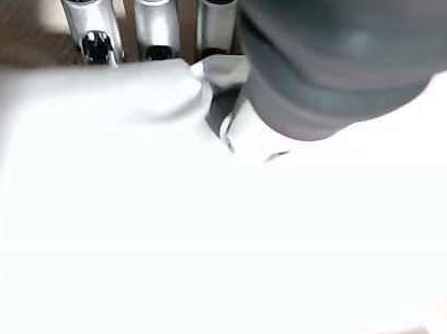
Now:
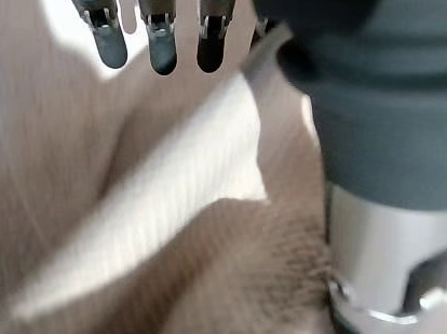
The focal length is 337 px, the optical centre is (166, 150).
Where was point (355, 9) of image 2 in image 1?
on the gripper
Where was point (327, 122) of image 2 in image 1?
on the gripper
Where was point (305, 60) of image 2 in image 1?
on the gripper
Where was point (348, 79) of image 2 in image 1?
on the gripper
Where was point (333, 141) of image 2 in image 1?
on the gripper
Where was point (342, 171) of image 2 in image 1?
on the gripper
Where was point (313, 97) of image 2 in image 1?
on the gripper
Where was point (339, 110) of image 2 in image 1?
on the gripper
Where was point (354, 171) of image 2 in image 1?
on the gripper
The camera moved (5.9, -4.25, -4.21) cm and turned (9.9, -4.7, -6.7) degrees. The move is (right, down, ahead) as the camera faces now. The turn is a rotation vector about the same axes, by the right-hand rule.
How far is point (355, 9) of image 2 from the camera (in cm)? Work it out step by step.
Match in image 1: it moves with the camera, so can't triangulate
Depth: about 6.2 cm
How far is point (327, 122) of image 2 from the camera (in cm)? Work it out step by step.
Match in image 1: it moves with the camera, so can't triangulate
Depth: about 8.4 cm
